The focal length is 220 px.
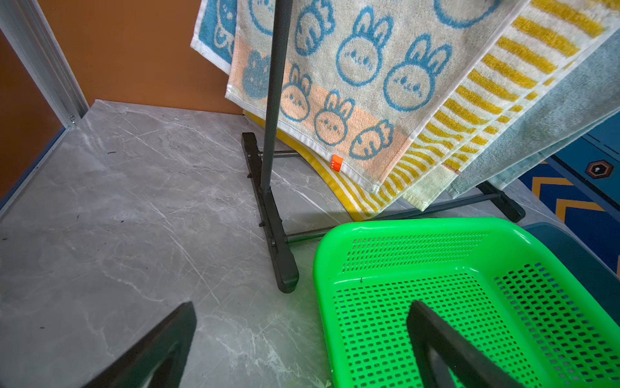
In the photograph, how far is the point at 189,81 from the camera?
1.542ft

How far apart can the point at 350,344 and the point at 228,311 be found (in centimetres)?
15.9

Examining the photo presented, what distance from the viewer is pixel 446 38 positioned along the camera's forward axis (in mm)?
190

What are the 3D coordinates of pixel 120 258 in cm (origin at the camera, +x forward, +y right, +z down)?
(28.3, -23.9, 8.3)

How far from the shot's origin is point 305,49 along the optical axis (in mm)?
238

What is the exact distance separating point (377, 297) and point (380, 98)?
0.838 ft

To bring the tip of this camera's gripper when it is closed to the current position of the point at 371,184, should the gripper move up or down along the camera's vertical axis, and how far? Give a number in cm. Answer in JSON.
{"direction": "up", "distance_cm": 5.7}

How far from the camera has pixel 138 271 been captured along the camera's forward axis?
0.279m

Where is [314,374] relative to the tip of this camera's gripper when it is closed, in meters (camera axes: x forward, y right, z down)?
(0.157, 0.012, 0.149)

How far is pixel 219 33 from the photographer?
260 mm

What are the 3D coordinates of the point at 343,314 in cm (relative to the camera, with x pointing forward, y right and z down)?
(29.6, 5.4, 15.8)

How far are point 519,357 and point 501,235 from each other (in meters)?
0.161

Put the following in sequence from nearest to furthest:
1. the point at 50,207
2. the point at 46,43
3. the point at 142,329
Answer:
the point at 142,329 < the point at 50,207 < the point at 46,43

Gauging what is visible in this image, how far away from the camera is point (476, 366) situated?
6.4 cm

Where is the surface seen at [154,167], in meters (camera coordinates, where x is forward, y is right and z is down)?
(0.384, -0.264, -0.038)

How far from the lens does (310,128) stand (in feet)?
0.977

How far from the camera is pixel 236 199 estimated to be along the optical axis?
0.380 metres

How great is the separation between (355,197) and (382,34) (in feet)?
0.873

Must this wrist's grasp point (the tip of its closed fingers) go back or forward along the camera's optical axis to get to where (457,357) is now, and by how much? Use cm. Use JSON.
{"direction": "back", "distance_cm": 2.5}

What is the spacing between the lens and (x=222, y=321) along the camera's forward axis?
0.265m

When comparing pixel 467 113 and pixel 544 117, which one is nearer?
pixel 467 113

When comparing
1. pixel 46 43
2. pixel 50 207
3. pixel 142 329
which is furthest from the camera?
pixel 46 43

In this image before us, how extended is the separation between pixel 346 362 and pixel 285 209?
9.56 inches

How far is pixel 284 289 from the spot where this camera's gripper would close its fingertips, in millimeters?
216

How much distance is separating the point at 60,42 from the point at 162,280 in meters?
0.444

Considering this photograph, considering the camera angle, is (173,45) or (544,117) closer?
(544,117)
